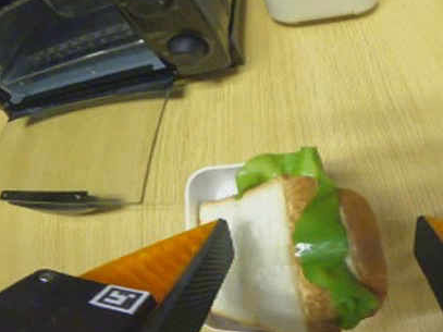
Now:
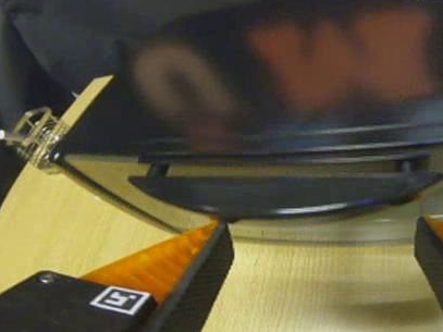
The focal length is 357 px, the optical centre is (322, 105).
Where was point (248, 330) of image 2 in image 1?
[49, 169]
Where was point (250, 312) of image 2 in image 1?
[52, 157]
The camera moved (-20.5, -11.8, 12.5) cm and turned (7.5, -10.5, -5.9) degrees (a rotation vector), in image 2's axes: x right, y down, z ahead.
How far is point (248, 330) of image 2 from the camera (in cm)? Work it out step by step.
Same point in image 1: (49, 169)
Lens distortion: too large to triangulate
Depth by eye ≈ 24.2 cm
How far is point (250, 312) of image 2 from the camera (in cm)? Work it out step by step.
Same point in image 1: (52, 157)
Lens distortion: too large to triangulate
Depth by eye ≈ 25.6 cm
